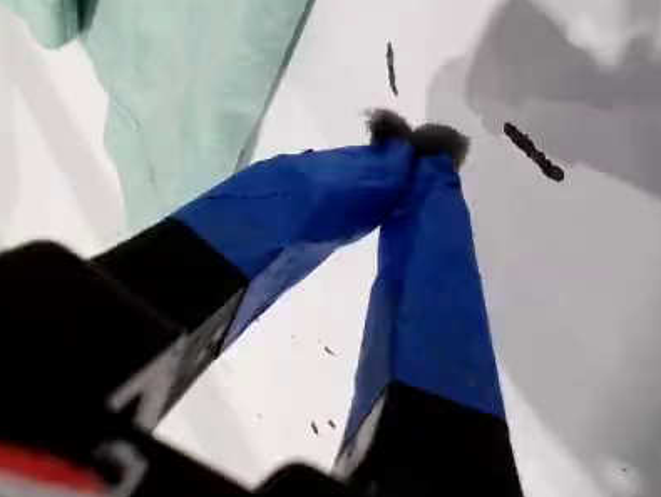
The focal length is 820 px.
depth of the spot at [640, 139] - 137 millimeters
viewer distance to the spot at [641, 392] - 153 millimeters
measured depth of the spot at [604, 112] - 141 millimeters
